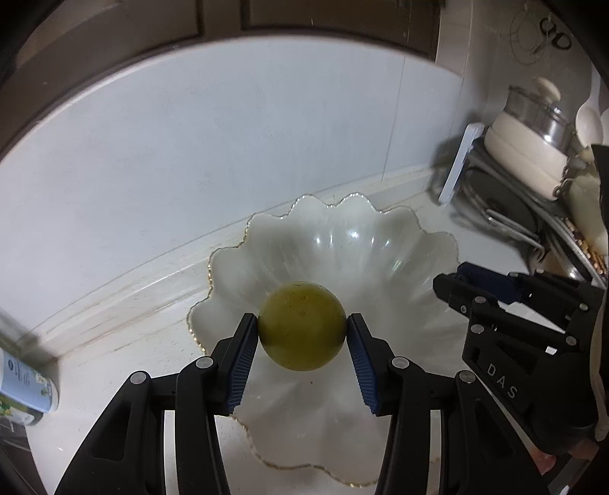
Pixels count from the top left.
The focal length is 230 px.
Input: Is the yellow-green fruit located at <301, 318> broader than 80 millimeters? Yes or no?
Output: no
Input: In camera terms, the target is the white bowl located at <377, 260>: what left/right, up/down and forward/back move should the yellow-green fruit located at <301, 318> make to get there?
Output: right by 92 millimeters / up by 24 millimeters / forward by 176 millimeters
